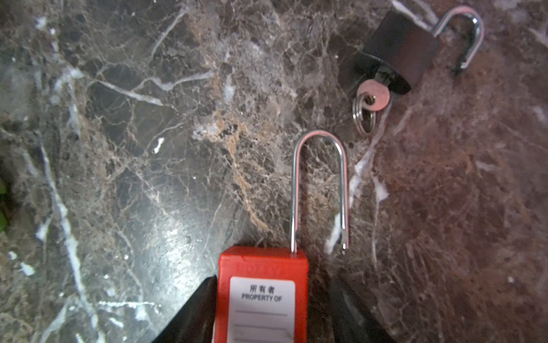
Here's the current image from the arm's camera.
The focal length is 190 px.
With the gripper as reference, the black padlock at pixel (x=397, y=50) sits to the right.
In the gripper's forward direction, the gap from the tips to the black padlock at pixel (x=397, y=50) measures 0.052 m.
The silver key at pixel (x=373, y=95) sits 0.103 m from the camera.
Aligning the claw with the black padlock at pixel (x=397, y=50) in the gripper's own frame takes 0.065 m to the right and 0.097 m up.
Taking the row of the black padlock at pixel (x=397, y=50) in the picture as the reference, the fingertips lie below it.
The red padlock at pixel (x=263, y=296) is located 0.013 m from the end effector's fingertips.
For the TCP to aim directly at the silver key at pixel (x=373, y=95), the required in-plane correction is 0.056 m to the right and 0.077 m up.
